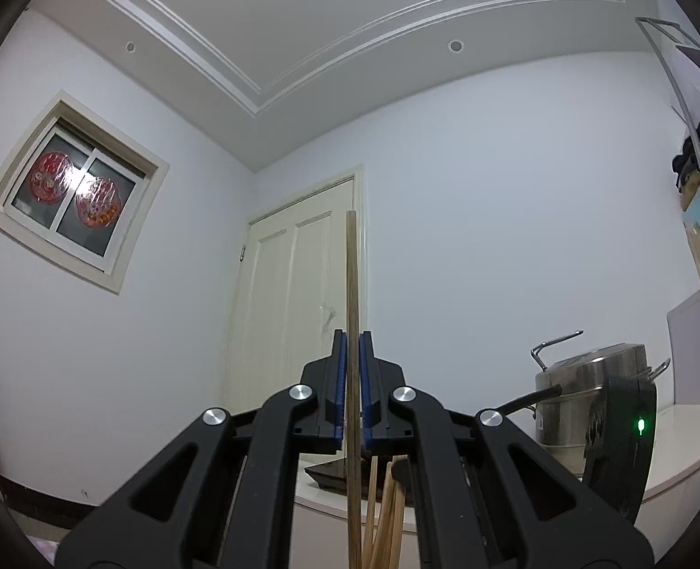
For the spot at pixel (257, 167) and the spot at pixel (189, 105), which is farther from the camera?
the spot at pixel (257, 167)
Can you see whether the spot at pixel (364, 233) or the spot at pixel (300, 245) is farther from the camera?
the spot at pixel (300, 245)
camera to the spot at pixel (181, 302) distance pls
roughly 1.36 m
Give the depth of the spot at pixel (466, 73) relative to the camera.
roughly 1.18 m
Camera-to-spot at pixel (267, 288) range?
roughly 1.44 m
